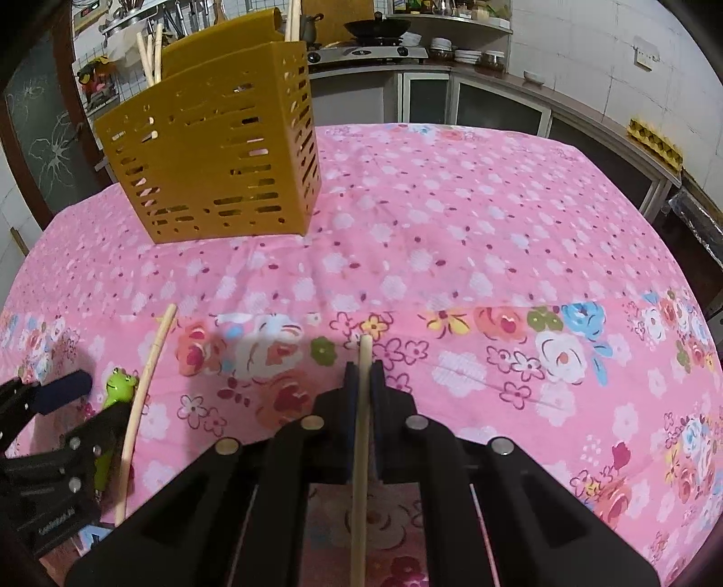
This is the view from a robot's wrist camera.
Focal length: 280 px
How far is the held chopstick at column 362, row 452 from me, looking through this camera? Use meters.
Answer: 0.105 m
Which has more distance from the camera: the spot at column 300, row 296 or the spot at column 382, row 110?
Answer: The spot at column 382, row 110
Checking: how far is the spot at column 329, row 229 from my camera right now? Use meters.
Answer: 0.186 m
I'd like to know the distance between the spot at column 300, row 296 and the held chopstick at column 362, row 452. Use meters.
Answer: 0.089 m
